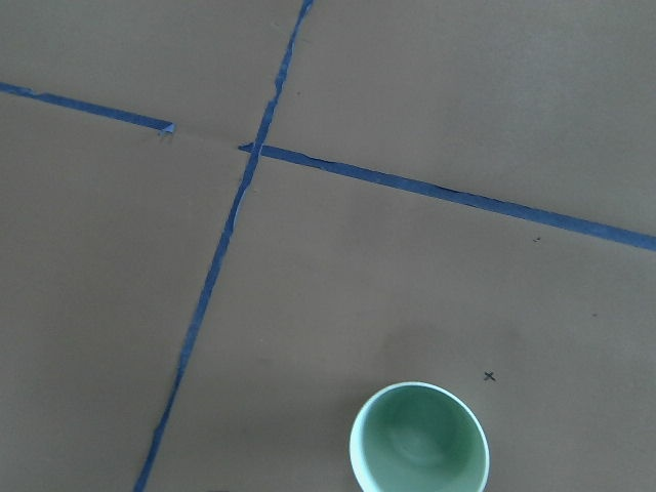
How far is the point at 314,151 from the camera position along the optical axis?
16.04 inches

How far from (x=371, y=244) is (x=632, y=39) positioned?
253mm

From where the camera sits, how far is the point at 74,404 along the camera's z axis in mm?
420

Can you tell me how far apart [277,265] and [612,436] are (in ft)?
0.889

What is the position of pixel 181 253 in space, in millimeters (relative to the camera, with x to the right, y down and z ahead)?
(-131, 8, 421)

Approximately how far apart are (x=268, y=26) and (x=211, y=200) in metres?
0.172

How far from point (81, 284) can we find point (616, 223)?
0.451 m

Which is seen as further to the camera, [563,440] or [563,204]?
[563,204]

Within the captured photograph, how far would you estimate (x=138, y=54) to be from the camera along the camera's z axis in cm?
47.2

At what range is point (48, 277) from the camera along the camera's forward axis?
1.481 ft

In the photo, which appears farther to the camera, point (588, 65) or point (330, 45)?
point (330, 45)

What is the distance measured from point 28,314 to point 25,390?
70 mm

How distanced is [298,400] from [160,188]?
22.9 centimetres

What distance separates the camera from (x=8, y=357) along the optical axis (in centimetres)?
44.6

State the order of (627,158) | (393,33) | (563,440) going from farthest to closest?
1. (393,33)
2. (627,158)
3. (563,440)

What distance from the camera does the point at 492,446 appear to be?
335 mm

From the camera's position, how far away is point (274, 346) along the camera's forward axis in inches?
15.15

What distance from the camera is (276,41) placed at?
1.431 feet

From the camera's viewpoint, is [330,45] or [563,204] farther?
[330,45]

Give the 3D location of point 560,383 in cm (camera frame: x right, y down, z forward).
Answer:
(16.1, 9.7, 33.1)

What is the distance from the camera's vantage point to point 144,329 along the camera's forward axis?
41.7 cm

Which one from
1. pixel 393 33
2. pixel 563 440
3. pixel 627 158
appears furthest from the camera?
pixel 393 33

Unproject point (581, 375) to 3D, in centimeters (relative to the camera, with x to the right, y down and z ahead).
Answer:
(17.5, 9.1, 32.8)
